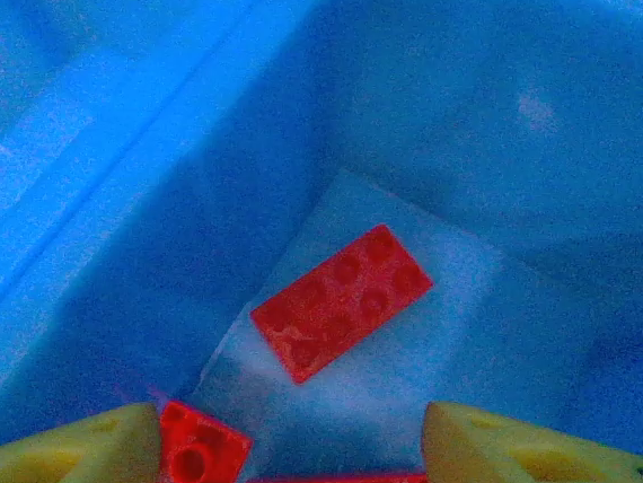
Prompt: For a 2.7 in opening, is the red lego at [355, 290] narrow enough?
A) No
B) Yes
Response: B

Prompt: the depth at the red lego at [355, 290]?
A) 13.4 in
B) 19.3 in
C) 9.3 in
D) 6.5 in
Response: D

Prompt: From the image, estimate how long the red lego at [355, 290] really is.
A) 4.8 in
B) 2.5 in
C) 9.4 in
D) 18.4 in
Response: B

